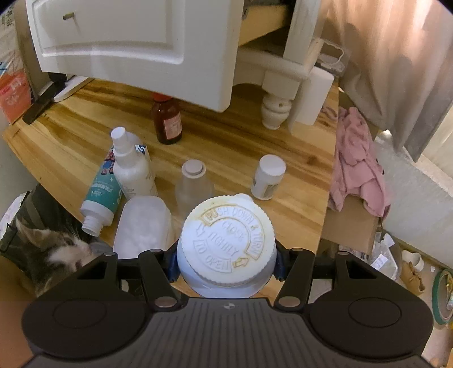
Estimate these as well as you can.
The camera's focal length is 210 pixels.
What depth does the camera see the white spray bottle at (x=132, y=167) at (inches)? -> It's 7.2 inches away.
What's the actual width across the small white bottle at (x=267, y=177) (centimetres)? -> 3.3 centimetres, roughly.
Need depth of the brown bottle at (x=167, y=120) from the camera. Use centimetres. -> That's 28.8 centimetres.
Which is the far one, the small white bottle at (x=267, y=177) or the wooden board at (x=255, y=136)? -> The wooden board is the farther one.
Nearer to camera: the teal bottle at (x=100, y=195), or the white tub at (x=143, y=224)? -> The white tub.
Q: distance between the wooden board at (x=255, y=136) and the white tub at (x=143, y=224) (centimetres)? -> Best guess: 25.6 centimetres.
